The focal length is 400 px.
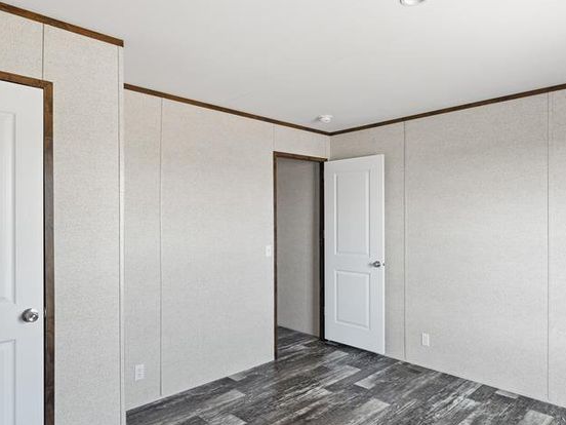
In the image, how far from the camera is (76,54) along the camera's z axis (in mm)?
2197

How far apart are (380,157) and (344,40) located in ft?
6.37

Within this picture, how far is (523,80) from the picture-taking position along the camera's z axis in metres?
2.94

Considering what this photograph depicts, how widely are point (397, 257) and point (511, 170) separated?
1.33 m

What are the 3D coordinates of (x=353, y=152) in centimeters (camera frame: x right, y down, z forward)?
(80, -67, 452)

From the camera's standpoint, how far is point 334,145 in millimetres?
4749

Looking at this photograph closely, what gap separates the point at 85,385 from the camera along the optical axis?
2154 mm

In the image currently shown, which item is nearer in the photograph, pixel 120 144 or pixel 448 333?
pixel 120 144

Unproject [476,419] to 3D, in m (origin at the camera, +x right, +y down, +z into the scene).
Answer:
(1.41, 1.51, 2.82)

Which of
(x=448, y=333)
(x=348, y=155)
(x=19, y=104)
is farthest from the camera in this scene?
(x=348, y=155)

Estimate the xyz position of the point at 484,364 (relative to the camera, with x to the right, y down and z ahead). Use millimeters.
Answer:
(1759, 1328, 3388)

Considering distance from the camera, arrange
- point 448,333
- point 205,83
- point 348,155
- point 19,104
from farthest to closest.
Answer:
point 348,155 → point 448,333 → point 205,83 → point 19,104

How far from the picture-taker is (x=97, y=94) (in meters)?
2.26

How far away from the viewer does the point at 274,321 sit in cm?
411

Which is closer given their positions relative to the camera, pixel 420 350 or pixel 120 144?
pixel 120 144

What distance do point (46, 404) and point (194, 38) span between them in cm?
208

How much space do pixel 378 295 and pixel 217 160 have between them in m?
2.11

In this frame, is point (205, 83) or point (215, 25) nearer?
point (215, 25)

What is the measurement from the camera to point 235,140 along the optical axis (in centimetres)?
383

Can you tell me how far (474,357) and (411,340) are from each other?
61 cm

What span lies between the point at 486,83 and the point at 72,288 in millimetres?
3107

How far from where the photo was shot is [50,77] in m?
2.11

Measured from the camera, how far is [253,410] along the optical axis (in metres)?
3.03
